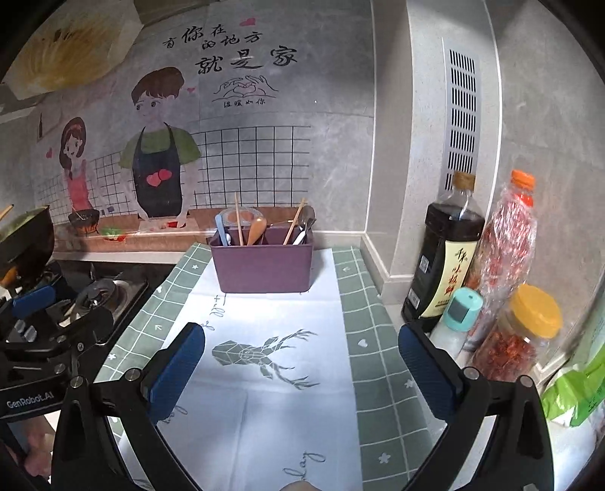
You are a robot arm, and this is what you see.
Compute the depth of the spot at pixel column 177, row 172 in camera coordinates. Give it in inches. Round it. 19 inches.
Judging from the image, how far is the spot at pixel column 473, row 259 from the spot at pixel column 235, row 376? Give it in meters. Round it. 0.38 meters.
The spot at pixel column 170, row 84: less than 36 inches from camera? Yes.
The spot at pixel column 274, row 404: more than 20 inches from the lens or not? No.
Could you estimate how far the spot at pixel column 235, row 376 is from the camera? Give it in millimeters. 281 millimeters.
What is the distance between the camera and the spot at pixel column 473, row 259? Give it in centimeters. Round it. 28 centimeters.
